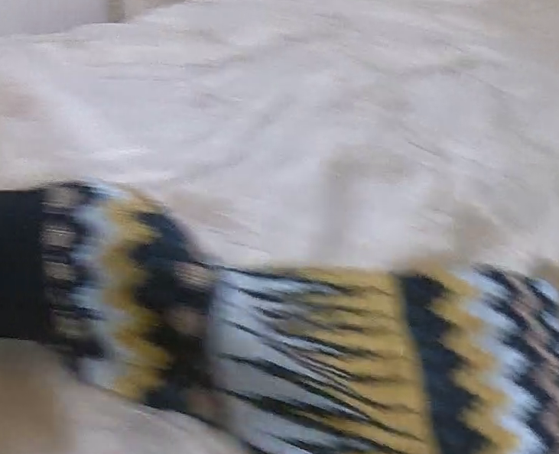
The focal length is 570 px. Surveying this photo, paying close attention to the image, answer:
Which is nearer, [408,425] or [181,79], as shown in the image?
[408,425]

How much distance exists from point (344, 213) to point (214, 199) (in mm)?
68

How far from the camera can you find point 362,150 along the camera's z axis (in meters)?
0.353

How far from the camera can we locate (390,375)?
20.3 cm

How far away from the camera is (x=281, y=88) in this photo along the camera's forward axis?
1.369 feet

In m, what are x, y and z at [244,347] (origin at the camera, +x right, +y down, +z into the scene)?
(-0.012, 0.040, 0.187)

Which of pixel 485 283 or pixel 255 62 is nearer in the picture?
pixel 485 283

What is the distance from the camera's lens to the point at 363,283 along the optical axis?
0.243 metres

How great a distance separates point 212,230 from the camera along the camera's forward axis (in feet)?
0.891

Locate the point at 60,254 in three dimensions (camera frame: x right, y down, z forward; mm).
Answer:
(-83, 8, 204)

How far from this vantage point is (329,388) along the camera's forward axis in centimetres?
18.7

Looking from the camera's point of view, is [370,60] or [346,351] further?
[370,60]

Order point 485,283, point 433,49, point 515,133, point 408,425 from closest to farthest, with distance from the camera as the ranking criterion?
point 408,425
point 485,283
point 515,133
point 433,49

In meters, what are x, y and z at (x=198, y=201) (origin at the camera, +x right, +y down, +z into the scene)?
(-0.041, -0.014, 0.291)

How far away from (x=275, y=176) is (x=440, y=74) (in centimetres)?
24.2

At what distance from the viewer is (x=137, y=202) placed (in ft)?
0.739

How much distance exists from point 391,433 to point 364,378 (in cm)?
2.5

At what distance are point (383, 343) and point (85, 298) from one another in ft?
0.376

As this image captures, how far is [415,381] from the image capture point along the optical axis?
7.93 inches

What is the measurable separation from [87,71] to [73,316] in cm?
25.5

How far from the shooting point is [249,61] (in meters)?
0.457

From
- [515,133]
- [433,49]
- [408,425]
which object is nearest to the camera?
[408,425]

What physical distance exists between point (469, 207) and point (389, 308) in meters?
0.112
